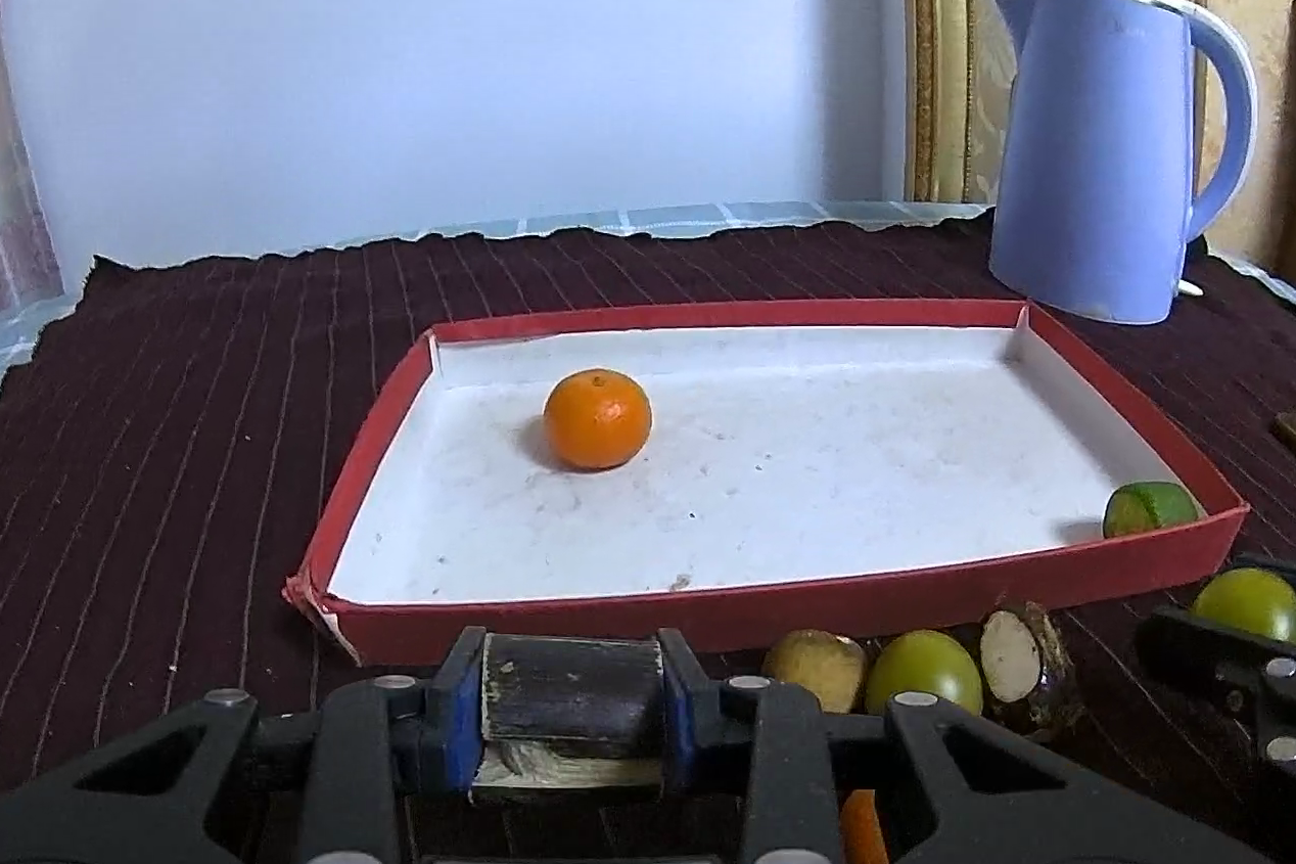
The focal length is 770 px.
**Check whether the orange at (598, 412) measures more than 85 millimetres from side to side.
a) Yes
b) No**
b

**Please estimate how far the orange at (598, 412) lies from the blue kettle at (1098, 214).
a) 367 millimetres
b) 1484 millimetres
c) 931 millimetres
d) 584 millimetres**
a

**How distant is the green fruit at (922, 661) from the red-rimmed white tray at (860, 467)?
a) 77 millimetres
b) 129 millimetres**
b

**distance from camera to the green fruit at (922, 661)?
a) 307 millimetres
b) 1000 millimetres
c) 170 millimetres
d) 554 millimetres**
c

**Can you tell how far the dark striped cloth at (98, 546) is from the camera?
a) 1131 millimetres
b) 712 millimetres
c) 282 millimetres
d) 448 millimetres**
c

